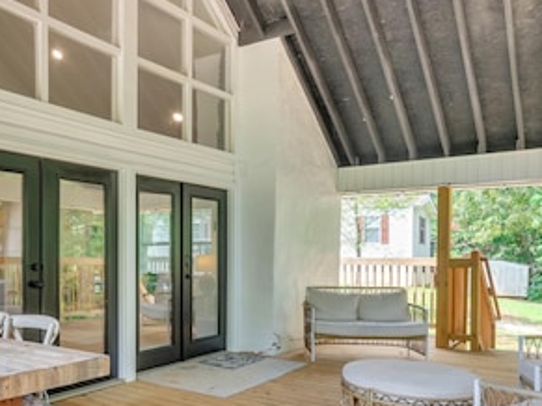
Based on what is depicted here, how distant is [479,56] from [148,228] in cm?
452

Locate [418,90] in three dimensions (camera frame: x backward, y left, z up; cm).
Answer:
(-743, -183, 144)

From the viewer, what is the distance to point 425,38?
6.83 m

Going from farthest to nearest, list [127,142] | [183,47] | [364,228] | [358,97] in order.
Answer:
[364,228]
[358,97]
[183,47]
[127,142]

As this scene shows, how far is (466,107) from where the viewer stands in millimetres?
7507

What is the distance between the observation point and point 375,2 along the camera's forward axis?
21.4 ft

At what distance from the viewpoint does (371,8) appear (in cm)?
648

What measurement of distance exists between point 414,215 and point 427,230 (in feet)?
2.71

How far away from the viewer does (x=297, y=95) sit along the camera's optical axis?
7.22 metres

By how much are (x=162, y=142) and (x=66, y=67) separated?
50.8 inches

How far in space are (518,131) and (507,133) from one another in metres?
0.21

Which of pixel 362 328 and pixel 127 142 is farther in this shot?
pixel 362 328

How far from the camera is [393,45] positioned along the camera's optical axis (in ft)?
22.9

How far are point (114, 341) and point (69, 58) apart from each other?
2.70 meters

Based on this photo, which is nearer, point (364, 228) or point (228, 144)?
point (228, 144)

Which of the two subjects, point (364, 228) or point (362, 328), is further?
point (364, 228)

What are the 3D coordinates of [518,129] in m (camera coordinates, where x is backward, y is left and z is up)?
(-7.48, -3.05, 0.90)

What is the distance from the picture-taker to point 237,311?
258 inches

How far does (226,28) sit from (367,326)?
4.09 m

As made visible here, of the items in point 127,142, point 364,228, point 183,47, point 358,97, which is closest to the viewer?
point 127,142

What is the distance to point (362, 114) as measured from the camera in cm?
772

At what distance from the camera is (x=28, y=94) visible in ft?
13.4

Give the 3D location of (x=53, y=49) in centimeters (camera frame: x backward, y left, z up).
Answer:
(-438, 194, 136)
